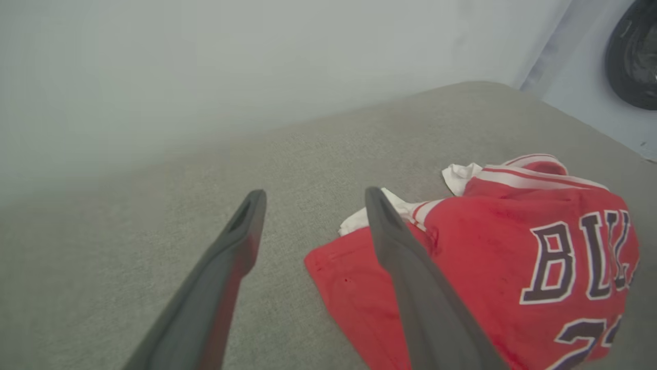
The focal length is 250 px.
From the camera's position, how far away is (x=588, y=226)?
17.1 centimetres

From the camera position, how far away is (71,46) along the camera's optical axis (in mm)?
330

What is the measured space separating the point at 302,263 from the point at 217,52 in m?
0.39

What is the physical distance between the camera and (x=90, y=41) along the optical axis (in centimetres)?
33.7

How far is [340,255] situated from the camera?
0.22 meters

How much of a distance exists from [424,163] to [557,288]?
19.1cm

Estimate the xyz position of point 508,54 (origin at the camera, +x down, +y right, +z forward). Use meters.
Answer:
(-0.426, 0.628, 0.847)

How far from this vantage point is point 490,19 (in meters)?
0.69

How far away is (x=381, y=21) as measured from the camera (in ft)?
1.75

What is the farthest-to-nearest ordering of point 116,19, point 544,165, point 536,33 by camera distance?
point 536,33 > point 116,19 > point 544,165

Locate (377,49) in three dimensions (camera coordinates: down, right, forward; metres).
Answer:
(-0.294, 0.113, 0.574)

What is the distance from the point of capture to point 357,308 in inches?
7.71

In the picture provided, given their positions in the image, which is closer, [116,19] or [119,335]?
[119,335]

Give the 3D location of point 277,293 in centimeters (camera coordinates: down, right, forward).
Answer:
(9.6, -4.1, 20.6)

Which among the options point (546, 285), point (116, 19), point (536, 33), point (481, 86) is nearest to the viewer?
point (546, 285)

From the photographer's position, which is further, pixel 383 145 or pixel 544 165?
pixel 383 145

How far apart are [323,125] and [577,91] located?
3.770ft

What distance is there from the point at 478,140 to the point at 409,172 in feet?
0.47

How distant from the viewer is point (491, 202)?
0.21 metres

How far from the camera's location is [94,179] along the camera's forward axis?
1.524 feet

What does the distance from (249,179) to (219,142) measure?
0.29m

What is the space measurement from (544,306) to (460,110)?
0.36m

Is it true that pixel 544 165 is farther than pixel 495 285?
Yes
